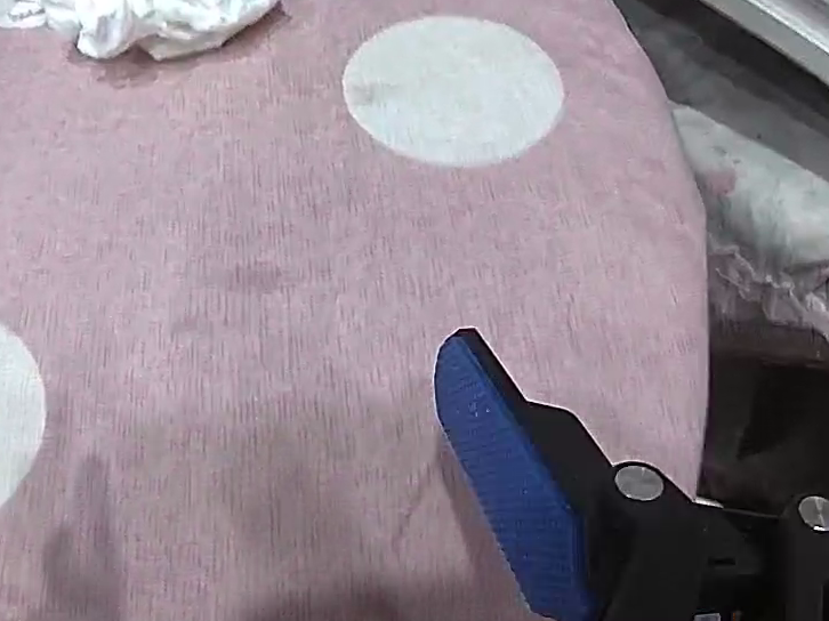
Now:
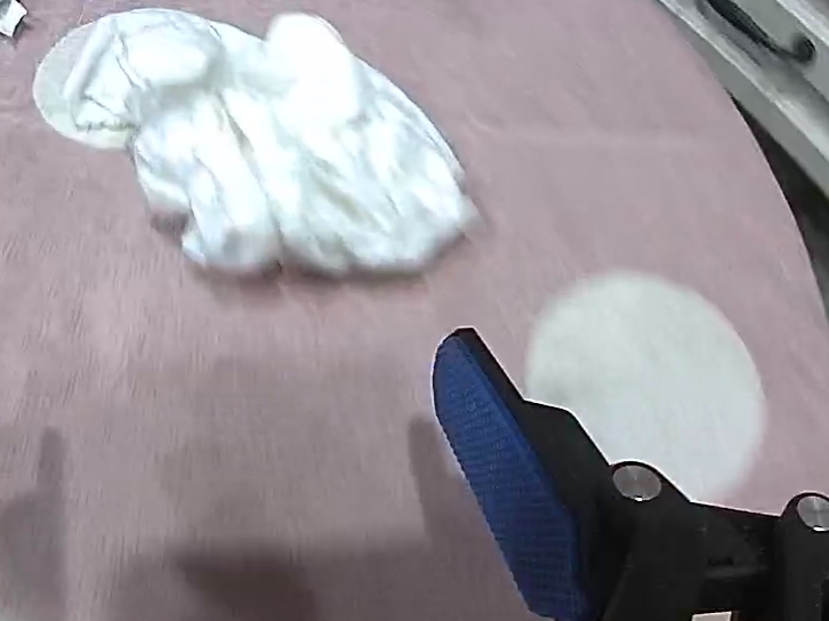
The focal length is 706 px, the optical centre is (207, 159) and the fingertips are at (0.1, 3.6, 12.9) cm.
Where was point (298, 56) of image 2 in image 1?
out of view
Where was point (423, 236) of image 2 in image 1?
[241, 6]
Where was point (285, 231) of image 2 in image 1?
[137, 13]
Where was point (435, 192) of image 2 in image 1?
out of view
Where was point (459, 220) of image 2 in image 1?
out of view
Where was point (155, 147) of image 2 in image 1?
out of view
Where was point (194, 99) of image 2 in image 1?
out of view
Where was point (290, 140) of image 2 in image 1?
out of view
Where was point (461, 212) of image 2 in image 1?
out of view
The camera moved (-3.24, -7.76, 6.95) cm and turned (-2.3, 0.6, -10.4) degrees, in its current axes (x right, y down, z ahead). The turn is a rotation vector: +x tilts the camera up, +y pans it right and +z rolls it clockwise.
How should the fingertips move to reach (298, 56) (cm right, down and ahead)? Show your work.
In image 1: out of view, so can't triangulate
Depth by eye ≈ 17.6 cm
Right of the camera = (x − centre x) × depth ÷ focal length = (298 − 207) × 17.6 ÷ 706 = 2.3 cm
Down from the camera = (y − centre y) × depth ÷ focal length = (56 − 159) × 17.6 ÷ 706 = -2.6 cm
Offset = (right, down, depth) − fingertips = (2.3, -2.6, 17.6) − (0.1, 3.6, 12.9) = (2.2, -6.2, 4.7) cm
Is that point where the fingertips would close? no
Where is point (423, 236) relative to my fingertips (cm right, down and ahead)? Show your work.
In image 1: (241, 6)
Lens distortion: small
Corrected for the turn = (241, 6) rotated by (2.3, -0.6, 10.4) degrees = (264, -16)
Parallax in y = -16 − 236 = -252 px
Pixels from centre = -16 − 159 = -175 px
Depth = (focal length × move down − pixels from centre × move ahead) ÷ parallax = (706 × (-7.76) − (-175) × 6.95) ÷ (-252) = (-5478.56 − (-1216.25)) ÷ (-252) = -4262.31 ÷ (-252) = 16.9 cm
Right of the camera ≈ 5.4 cm
Down from the camera ≈ 1.9 cm
Offset = (right, down, depth) − fingertips = (5.4, 1.9, 16.9) − (0.1, 3.6, 12.9) = (5.3, -1.7, 4.0) cm
Is that point where the fingertips would close? no
